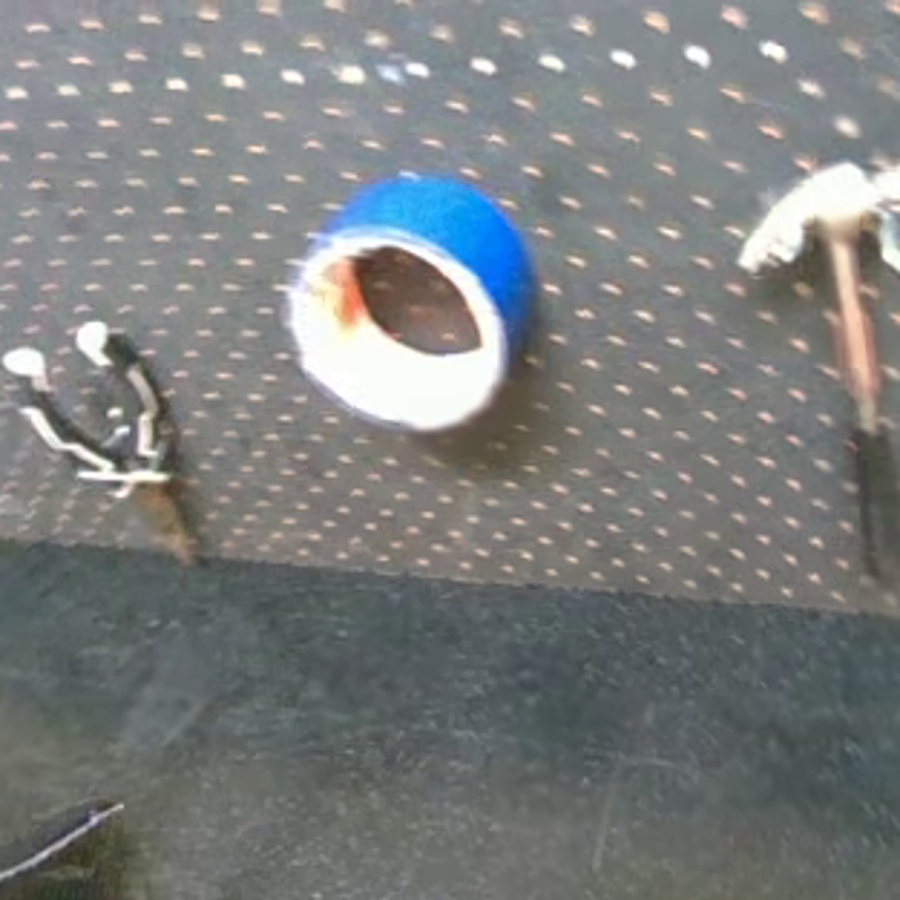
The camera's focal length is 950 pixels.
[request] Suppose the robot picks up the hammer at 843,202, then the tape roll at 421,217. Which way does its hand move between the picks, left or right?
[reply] left
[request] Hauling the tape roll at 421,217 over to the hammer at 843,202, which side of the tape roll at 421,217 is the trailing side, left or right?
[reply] left
